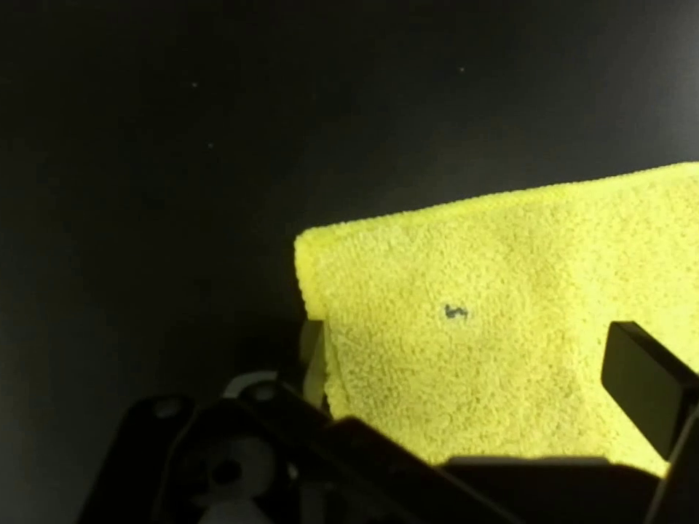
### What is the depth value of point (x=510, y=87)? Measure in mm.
Maybe 185 millimetres.

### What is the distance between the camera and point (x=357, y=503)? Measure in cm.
8.3 centimetres.

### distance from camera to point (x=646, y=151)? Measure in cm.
The depth is 20.1 centimetres.

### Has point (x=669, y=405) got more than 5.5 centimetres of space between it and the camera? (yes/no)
yes

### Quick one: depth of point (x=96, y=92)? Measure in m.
Around 0.148 metres.

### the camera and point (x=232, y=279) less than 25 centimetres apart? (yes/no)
yes

